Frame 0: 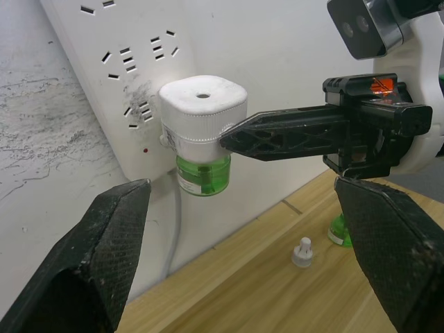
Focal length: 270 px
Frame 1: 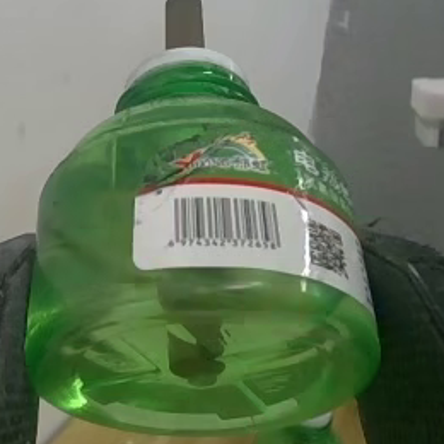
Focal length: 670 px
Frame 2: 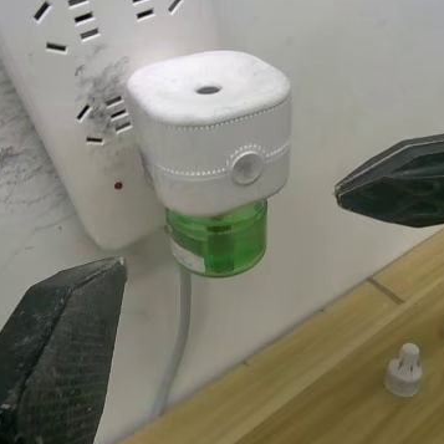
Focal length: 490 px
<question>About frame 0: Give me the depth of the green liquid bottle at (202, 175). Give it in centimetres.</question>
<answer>around 18.1 cm</answer>
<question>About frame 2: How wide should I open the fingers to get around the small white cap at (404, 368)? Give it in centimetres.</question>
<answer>around 2.6 cm</answer>
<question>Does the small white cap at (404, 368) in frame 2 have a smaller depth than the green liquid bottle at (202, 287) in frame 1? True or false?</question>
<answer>false</answer>
